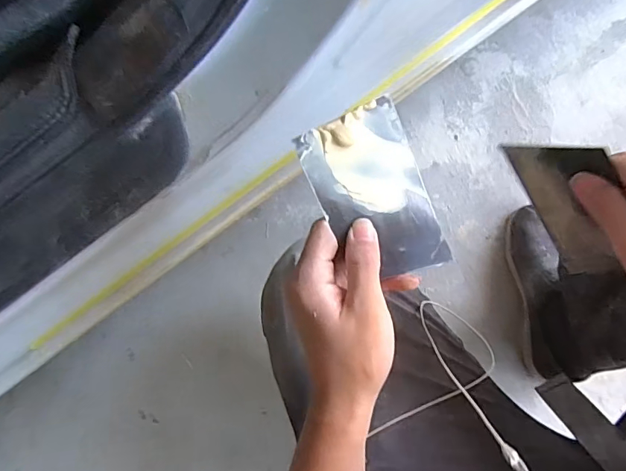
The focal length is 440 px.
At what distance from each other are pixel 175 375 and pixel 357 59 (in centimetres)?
55.3

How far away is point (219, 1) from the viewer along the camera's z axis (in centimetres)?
35.2

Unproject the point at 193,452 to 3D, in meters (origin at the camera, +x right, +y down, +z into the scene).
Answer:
(-0.187, 0.339, 0.688)

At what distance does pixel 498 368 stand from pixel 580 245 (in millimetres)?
366

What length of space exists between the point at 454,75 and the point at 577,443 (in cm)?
56.2

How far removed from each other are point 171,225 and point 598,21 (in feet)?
2.468

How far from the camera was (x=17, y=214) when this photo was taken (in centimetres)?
40.3

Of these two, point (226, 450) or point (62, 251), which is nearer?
point (62, 251)

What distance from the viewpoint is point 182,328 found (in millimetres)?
703

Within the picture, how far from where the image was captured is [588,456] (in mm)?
363

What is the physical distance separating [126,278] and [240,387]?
1.037ft

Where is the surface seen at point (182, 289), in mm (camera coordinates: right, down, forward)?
(-206, 86, 695)

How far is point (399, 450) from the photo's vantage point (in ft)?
1.270

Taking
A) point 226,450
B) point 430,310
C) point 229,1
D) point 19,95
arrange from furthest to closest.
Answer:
point 226,450 → point 430,310 → point 19,95 → point 229,1

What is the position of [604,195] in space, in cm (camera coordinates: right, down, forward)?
(19.7, -2.7, 29.9)

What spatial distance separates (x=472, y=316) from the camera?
2.263 feet

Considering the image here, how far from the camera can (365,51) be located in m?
0.413

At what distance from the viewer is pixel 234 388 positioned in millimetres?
695

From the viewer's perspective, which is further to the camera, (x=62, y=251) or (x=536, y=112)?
(x=536, y=112)

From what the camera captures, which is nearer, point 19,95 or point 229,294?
point 19,95

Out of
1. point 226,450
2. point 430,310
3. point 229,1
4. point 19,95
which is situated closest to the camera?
point 229,1

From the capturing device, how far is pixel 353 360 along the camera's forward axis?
0.276m

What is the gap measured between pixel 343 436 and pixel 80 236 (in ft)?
0.994
